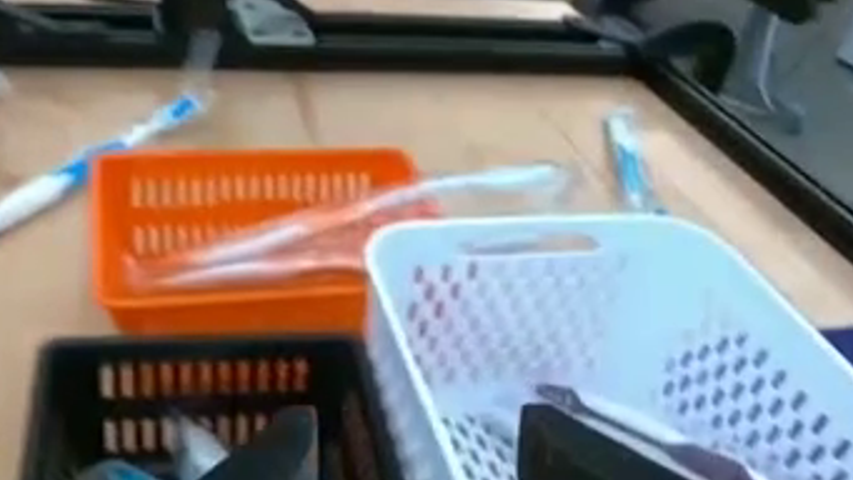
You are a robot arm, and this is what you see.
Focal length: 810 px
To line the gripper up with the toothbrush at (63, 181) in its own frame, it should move 15.8 cm to the left and 3.8 cm down.
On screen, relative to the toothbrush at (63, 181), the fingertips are lower.
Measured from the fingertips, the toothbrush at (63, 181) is 37.0 cm away.
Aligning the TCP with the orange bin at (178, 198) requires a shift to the left.
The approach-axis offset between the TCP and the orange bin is 28.2 cm.
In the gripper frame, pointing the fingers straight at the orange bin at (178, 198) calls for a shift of 8.7 cm to the left and 3.6 cm down.
